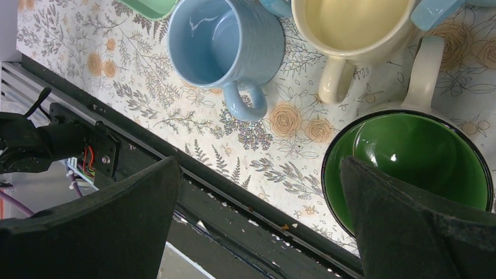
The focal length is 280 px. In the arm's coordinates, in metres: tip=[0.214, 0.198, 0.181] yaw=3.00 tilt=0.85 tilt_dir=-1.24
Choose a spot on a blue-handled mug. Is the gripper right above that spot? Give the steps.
Blue-handled mug: at (275, 2)
Going straight down, the gripper lands at: (337, 122)
Offset right in the picture ≈ -0.033 m
Offset up in the picture ≈ 0.106 m
Picture right, in the arm's axes = (cos(yaw), sin(yaw)) = (cos(3.00), sin(3.00)) = (-0.990, 0.141)
Picture up, in the arm's axes = (-sin(yaw), cos(yaw)) = (-0.141, -0.990)
Move = offset right × picture right + offset up × picture up = -0.033 × (-0.990, 0.141) + 0.106 × (-0.141, -0.990) = (0.018, -0.110) m
Target = tip + move = (0.214, 0.198) + (0.018, -0.110) = (0.232, 0.088) m
Distance to move = √(0.018² + (-0.110)²) = 0.111 m
Lined up (within 0.02 m)? 0.111 ≥ 0.02, so no
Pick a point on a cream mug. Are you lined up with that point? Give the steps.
Cream mug: at (353, 2)
Going straight down, the gripper lands at: (337, 122)
Offset right in the picture ≈ 0.013 m
Offset up in the picture ≈ 0.122 m
Picture right, in the arm's axes = (cos(yaw), sin(yaw)) = (cos(3.00), sin(3.00)) = (-0.990, 0.141)
Picture up, in the arm's axes = (-sin(yaw), cos(yaw)) = (-0.141, -0.990)
Move = offset right × picture right + offset up × picture up = 0.013 × (-0.990, 0.141) + 0.122 × (-0.141, -0.990) = (-0.030, -0.119) m
Target = tip + move = (0.214, 0.198) + (-0.030, -0.119) = (0.184, 0.079) m
Distance to move = √((-0.030)² + (-0.119)²) = 0.123 m
Lined up (within 0.02 m)? 0.123 ≥ 0.02, so no
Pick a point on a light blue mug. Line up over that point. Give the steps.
Light blue mug: at (225, 38)
Going straight down, the gripper lands at: (337, 122)
Offset right in the picture ≈ -0.137 m
Offset up in the picture ≈ 0.098 m
Picture right, in the arm's axes = (cos(yaw), sin(yaw)) = (cos(3.00), sin(3.00)) = (-0.990, 0.141)
Picture up, in the arm's axes = (-sin(yaw), cos(yaw)) = (-0.141, -0.990)
Move = offset right × picture right + offset up × picture up = -0.137 × (-0.990, 0.141) + 0.098 × (-0.141, -0.990) = (0.122, -0.116) m
Target = tip + move = (0.214, 0.198) + (0.122, -0.116) = (0.336, 0.082) m
Distance to move = √(0.122² + (-0.116)²) = 0.168 m
Lined up before moving (within 0.02 m)? 0.168 ≥ 0.02, so no
